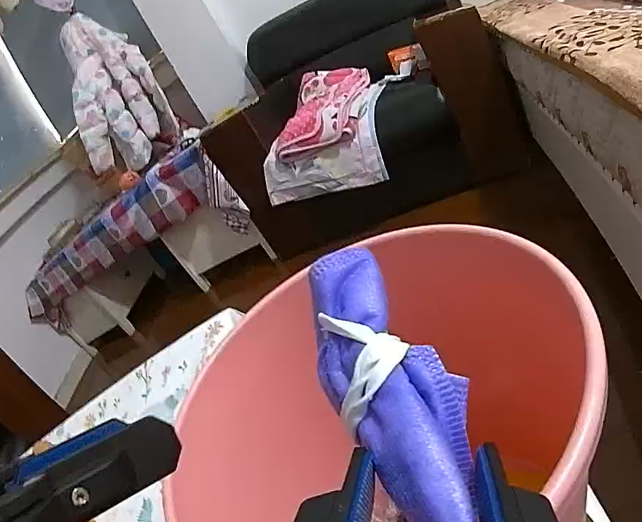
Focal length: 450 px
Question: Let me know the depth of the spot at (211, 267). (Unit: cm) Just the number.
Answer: 190.9

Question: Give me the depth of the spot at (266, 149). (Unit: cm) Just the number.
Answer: 137.5

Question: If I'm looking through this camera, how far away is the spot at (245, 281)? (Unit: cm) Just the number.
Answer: 169.1

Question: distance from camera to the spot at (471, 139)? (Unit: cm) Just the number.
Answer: 121.5

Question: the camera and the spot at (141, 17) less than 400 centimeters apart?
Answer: Yes

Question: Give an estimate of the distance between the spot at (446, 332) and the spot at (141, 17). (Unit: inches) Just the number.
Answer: 86.1

